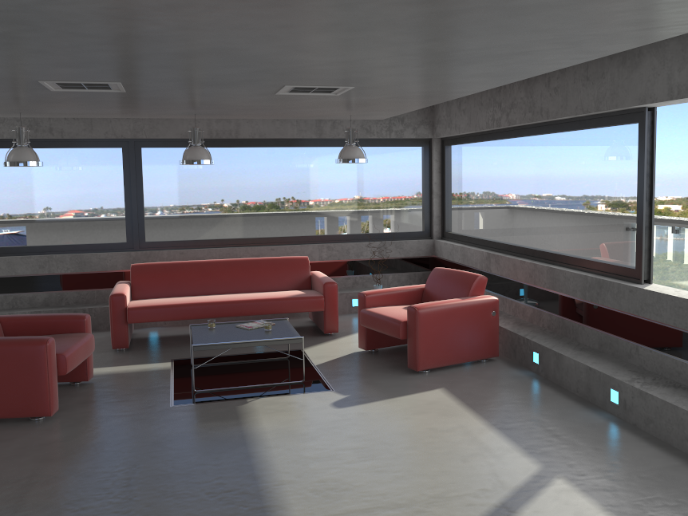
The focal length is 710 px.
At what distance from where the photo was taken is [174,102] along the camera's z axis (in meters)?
6.71

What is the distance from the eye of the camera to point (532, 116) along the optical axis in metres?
7.40

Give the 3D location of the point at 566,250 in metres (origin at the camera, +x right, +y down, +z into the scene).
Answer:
(2.30, -0.07, 7.24)

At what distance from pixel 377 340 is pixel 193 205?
3557 millimetres

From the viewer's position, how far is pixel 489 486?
437 cm

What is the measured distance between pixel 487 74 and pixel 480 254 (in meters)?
4.08

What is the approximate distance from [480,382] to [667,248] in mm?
4053

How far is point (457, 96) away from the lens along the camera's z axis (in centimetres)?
644

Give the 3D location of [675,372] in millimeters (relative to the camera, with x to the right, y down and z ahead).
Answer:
(2568, 890, 5418)

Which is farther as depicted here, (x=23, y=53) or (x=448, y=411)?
(x=448, y=411)

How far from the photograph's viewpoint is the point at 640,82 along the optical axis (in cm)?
565

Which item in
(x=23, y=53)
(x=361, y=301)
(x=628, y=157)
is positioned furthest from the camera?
(x=361, y=301)

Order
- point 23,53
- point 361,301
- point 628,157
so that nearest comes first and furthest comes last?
1. point 23,53
2. point 628,157
3. point 361,301

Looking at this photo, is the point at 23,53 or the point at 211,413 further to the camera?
the point at 211,413

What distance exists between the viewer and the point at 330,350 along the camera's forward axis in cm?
788

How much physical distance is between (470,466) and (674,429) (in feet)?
4.93

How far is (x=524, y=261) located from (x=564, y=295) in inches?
34.1

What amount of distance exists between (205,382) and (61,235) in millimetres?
3859

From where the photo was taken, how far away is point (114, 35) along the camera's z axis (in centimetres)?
355

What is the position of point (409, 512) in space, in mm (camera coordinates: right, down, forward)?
(378, 1457, 4071)

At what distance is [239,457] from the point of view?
4.94m

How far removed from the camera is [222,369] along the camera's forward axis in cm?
721

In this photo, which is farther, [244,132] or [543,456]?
[244,132]
